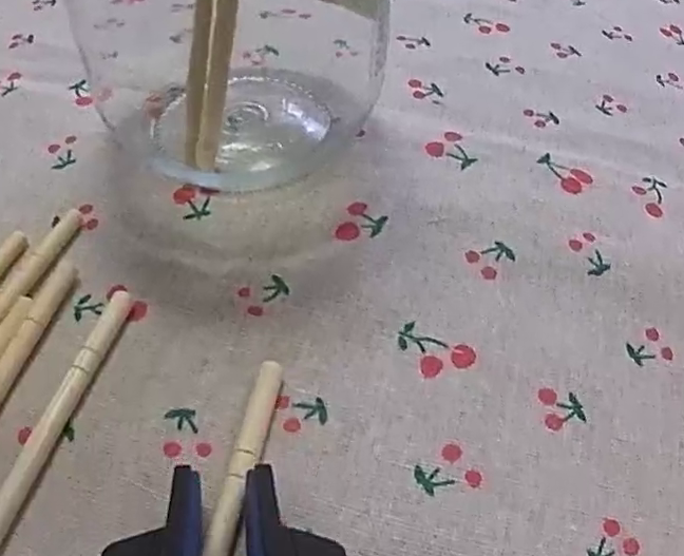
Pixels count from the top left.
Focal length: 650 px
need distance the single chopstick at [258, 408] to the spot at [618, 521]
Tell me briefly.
approx 8.4 centimeters
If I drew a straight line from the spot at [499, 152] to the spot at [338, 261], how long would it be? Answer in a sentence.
The distance is about 6.7 centimeters.
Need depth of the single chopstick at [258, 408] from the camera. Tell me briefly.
Around 13.8 centimeters.
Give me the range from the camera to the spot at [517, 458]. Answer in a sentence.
That's 13.5 centimeters.
